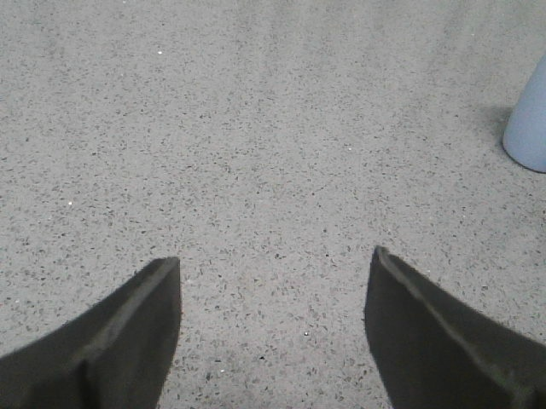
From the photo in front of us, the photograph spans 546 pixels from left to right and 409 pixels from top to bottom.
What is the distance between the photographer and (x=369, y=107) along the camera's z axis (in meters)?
0.392

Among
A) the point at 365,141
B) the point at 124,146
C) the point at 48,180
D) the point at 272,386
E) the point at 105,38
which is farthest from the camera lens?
the point at 105,38

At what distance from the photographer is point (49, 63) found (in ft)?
1.203

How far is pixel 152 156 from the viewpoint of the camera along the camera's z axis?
311 millimetres

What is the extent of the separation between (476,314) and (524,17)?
0.645 meters

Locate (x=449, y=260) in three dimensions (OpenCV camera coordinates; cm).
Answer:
(12.0, 5.1, 28.7)

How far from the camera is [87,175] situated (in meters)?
0.290

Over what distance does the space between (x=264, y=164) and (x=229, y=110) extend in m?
0.069

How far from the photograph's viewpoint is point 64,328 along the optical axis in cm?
7.7

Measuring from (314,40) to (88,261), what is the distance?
1.089 ft

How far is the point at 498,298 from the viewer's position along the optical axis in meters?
0.272

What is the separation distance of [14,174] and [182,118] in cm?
12.6

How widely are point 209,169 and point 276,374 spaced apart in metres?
0.151

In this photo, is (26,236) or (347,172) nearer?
(26,236)

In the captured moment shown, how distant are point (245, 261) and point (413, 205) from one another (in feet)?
0.452

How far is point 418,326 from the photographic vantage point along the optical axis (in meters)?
0.088

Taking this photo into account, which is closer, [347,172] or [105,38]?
[347,172]

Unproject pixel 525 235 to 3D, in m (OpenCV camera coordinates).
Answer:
(0.186, 0.037, 0.312)

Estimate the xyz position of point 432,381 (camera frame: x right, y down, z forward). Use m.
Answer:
(0.031, 0.038, 0.082)

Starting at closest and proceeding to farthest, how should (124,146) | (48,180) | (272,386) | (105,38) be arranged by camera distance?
(272,386), (48,180), (124,146), (105,38)

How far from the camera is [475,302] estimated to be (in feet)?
0.878

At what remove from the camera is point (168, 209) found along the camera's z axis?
0.922 feet

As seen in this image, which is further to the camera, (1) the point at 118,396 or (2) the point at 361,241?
(2) the point at 361,241
